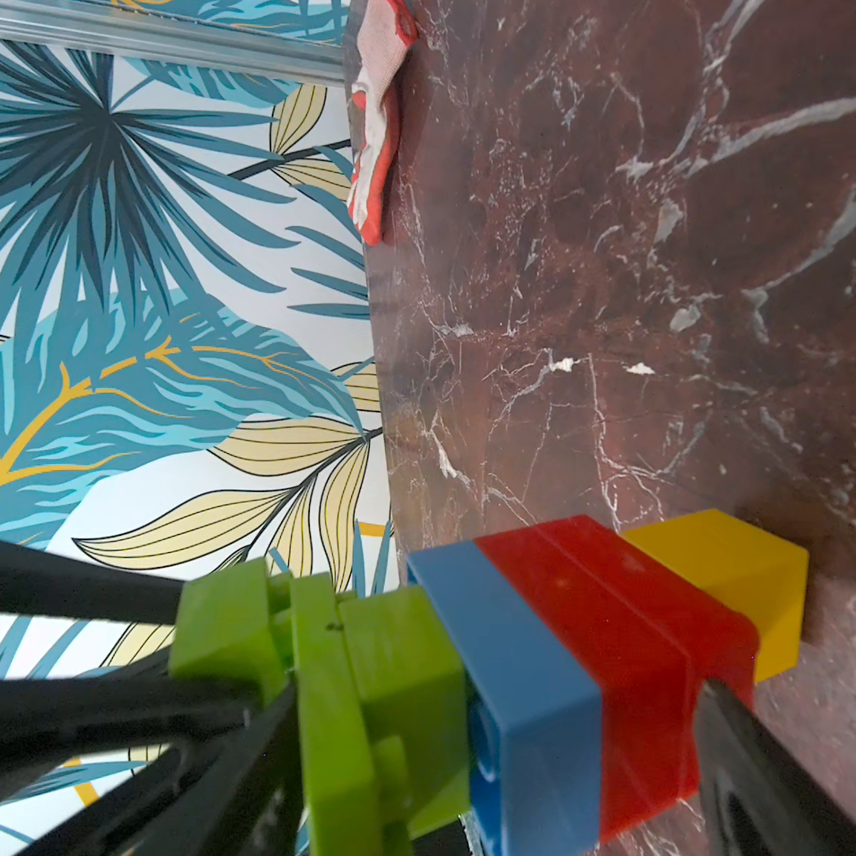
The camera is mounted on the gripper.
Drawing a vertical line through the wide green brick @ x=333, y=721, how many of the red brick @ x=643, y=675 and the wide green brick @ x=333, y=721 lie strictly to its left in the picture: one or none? none
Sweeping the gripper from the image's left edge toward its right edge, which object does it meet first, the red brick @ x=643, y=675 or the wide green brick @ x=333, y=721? the wide green brick
